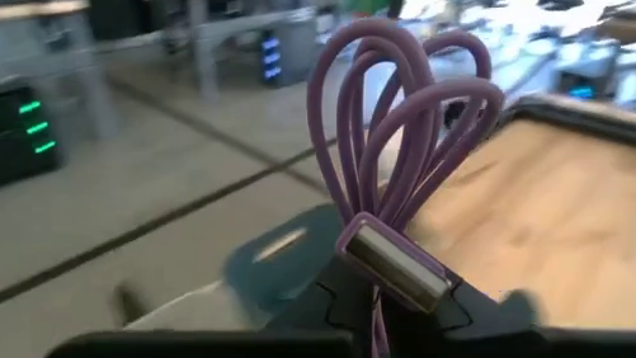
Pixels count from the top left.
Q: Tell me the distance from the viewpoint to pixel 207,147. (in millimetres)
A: 2669 millimetres.
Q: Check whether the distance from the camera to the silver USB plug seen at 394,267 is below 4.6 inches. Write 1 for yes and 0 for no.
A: 1
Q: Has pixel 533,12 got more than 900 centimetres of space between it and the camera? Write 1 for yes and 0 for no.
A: 0
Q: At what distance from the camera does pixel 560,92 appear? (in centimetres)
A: 231.6 centimetres.
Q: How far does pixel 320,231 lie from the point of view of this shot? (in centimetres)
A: 37.5 centimetres.
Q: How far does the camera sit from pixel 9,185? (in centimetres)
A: 231.0 centimetres.
